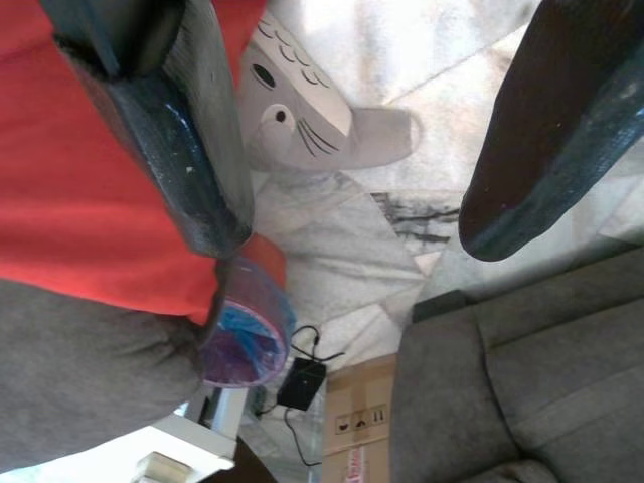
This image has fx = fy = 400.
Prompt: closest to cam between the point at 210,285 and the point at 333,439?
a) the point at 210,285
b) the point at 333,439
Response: a) the point at 210,285

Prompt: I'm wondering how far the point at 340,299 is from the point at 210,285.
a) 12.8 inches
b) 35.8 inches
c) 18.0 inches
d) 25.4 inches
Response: d) 25.4 inches

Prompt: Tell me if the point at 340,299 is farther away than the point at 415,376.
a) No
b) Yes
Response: b) Yes

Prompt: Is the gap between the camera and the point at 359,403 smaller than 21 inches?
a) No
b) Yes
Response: a) No

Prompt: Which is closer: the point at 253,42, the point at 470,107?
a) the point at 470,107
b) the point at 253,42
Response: b) the point at 253,42

